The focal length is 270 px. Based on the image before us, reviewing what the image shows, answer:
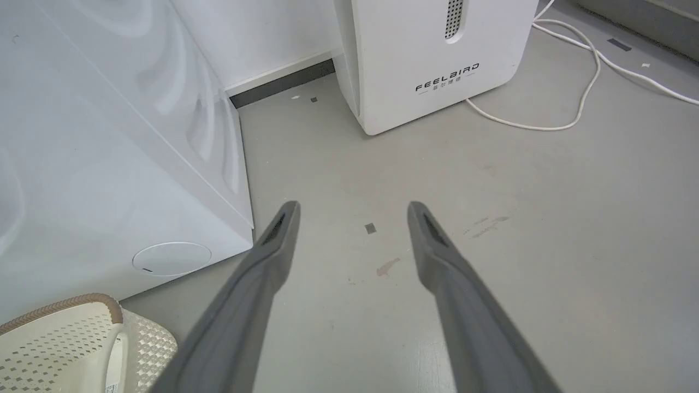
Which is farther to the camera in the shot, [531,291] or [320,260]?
[320,260]

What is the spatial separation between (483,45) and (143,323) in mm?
749

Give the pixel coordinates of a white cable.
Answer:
(581,105)

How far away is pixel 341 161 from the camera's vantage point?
24.42 inches

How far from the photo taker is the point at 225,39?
0.692 meters

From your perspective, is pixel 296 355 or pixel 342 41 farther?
pixel 342 41

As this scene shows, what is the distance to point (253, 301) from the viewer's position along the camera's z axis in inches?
2.80

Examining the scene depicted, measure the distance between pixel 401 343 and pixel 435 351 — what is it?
49mm

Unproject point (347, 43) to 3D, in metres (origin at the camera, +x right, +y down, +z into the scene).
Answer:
(0.000, -0.266, 0.472)

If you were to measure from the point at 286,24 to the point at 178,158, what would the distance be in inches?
21.14

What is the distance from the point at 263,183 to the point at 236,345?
0.602m

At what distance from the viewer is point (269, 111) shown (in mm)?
808

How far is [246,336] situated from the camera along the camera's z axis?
6.4cm

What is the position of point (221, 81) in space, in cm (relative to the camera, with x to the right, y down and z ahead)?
(-36.9, -33.2, 78.1)

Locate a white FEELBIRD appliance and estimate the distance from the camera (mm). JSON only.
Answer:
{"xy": [437, 60], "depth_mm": 504}

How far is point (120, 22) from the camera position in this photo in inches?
13.23

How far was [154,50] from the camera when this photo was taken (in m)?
0.408

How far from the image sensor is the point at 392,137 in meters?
0.625

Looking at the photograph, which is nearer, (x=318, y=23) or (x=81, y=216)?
(x=81, y=216)
